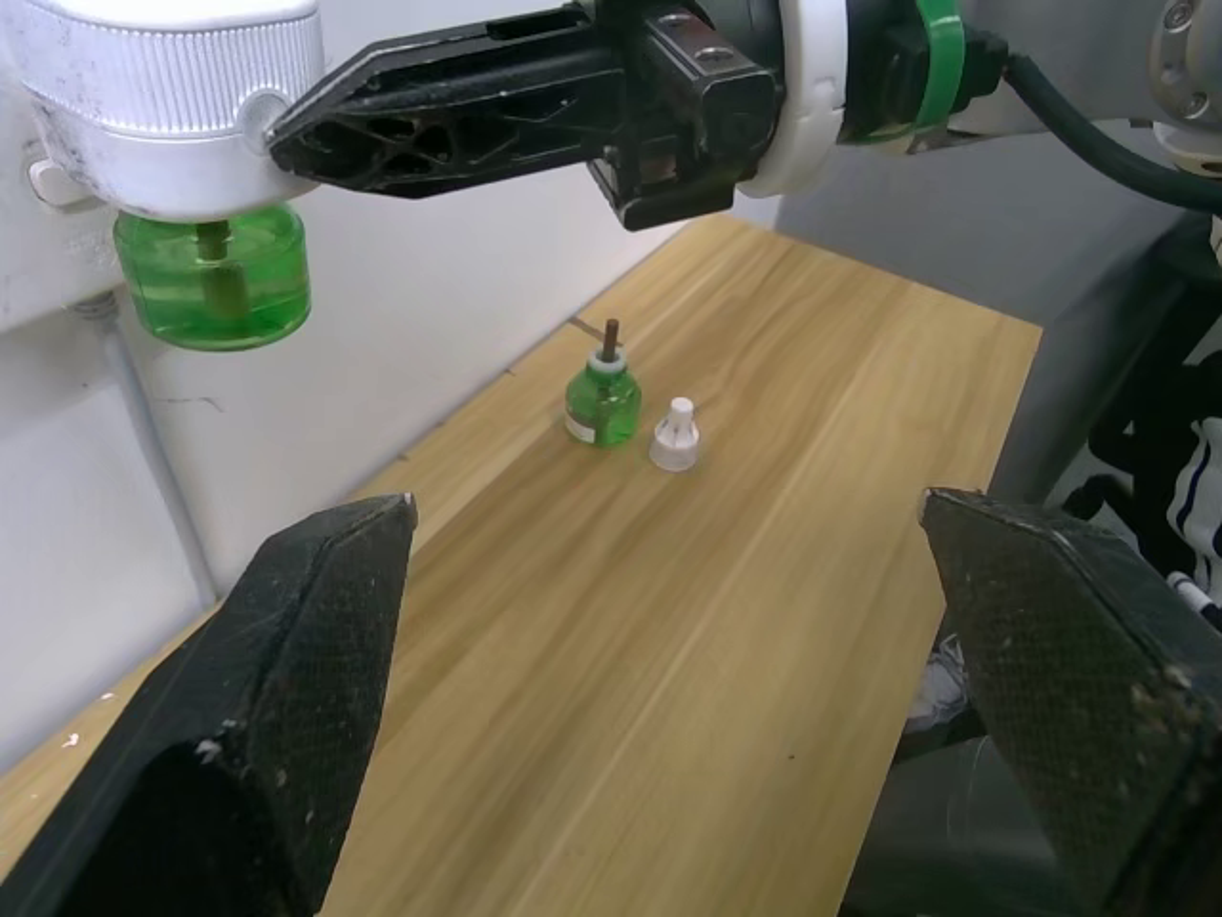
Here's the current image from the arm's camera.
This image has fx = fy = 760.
the green bottle at (604,392) how wide
(Unit: inches) Leave out the unit.
1.5

what length is the green bottle at (604,392)
(Unit: inches) Leave out the unit.
2.5

